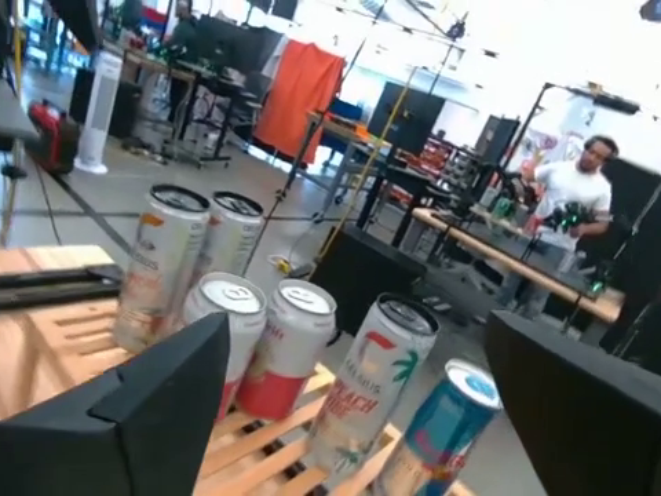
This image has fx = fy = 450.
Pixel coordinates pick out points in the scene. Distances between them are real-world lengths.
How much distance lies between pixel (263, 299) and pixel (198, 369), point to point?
approx. 28.8 centimeters
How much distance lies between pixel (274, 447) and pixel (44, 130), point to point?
approx. 367.8 centimeters
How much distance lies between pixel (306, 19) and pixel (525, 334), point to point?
approx. 613.9 centimeters
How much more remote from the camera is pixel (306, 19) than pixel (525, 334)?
approx. 542.1 centimeters
